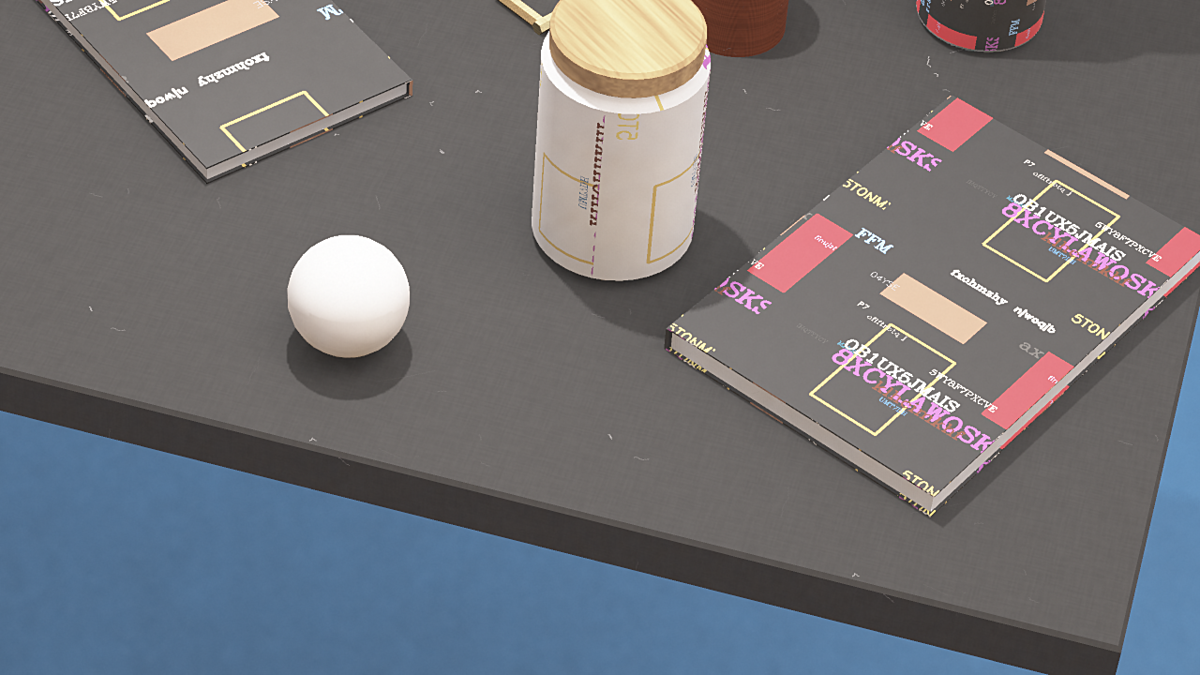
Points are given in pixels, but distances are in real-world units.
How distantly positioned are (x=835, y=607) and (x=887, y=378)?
11.9 cm

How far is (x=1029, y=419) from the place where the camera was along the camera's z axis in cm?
157.8

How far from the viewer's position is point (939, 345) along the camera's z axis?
5.217 ft

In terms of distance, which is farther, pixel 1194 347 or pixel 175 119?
pixel 1194 347

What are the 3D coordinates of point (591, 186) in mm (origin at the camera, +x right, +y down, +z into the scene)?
(-4, -70, 1580)

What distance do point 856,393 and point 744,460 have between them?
0.202ft

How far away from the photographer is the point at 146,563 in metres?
2.646

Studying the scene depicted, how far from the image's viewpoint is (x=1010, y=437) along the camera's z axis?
61.77 inches

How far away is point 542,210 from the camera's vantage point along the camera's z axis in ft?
5.304

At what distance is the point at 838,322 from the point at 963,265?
75mm

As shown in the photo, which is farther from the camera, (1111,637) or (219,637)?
(219,637)

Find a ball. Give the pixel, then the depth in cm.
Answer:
[348, 296], 154.3 cm

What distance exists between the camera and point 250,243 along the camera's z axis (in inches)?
64.27

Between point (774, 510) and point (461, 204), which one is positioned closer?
point (774, 510)

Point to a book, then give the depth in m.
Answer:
(937, 302), 1.610 m

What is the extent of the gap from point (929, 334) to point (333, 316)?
0.279 m

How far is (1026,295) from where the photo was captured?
1.617 meters

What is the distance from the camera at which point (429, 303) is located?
1.611 metres

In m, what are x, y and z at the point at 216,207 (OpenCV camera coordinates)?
(-0.185, -0.063, 1.649)
